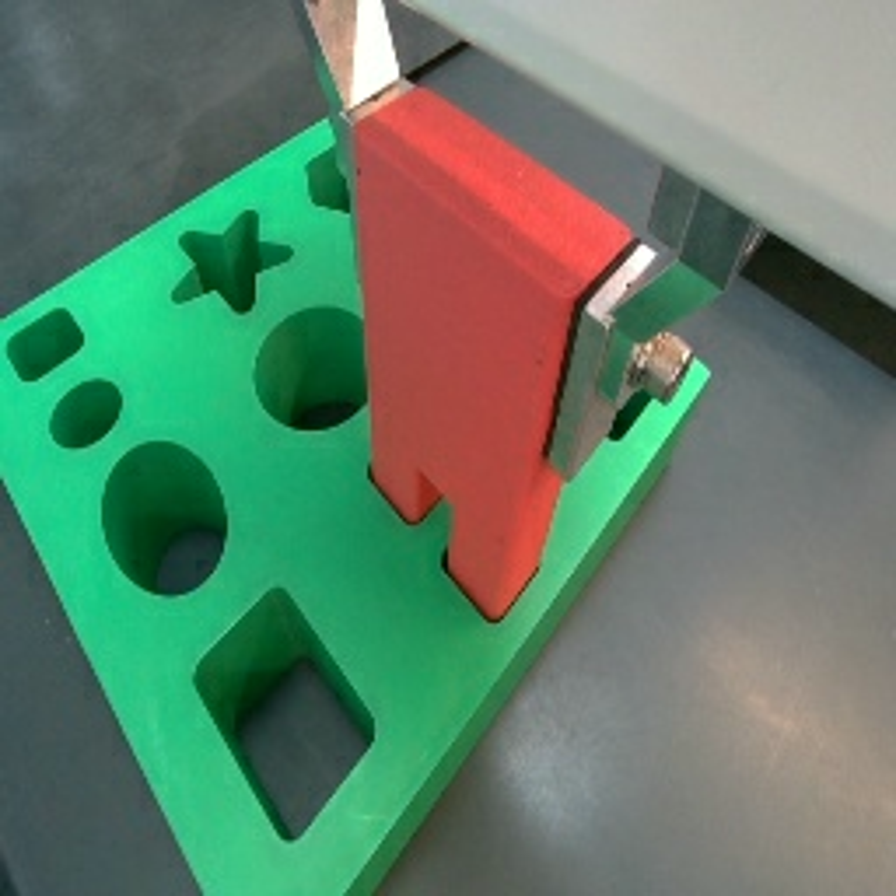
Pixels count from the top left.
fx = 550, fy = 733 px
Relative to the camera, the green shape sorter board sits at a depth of 215 mm.
